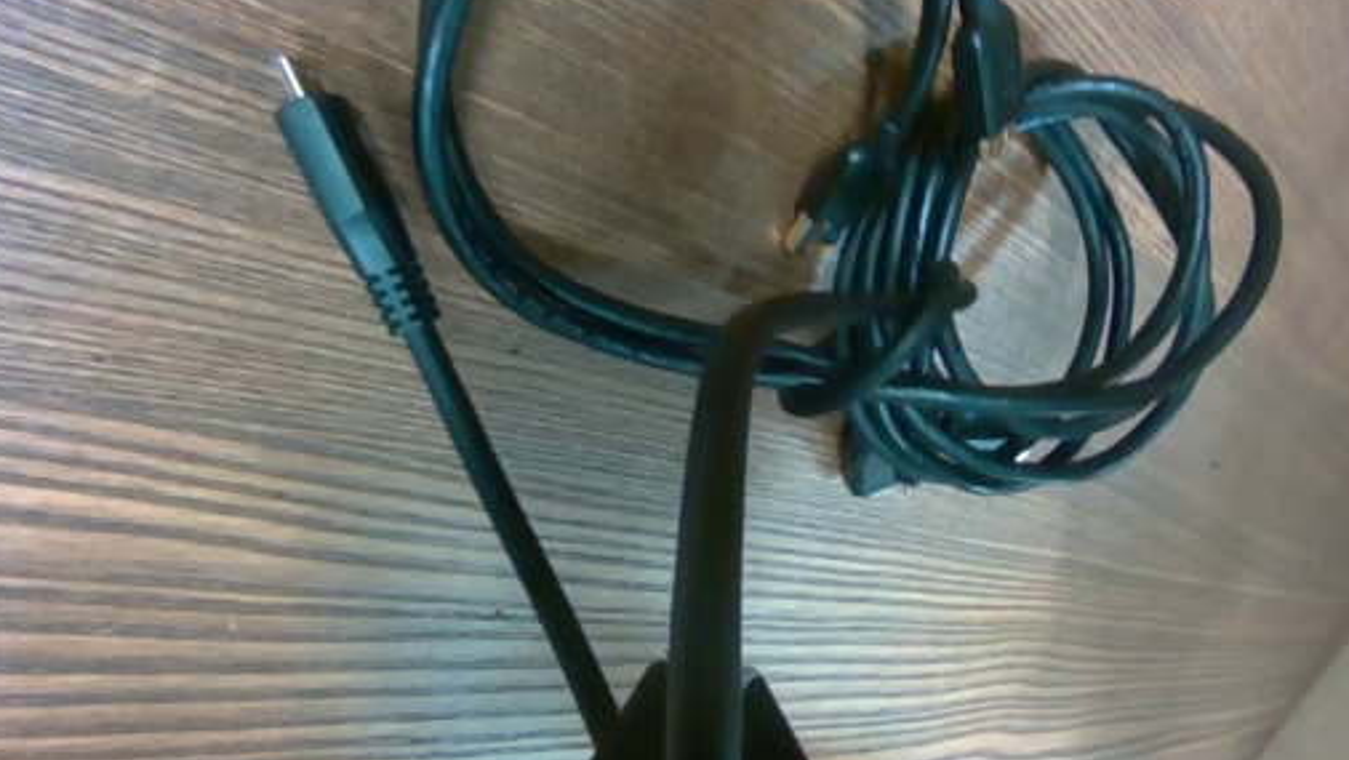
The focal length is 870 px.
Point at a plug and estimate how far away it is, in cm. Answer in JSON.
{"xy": [321, 129], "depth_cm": 13.7}
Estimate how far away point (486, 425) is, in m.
0.19
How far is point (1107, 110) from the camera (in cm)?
21.7
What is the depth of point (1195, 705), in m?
0.59
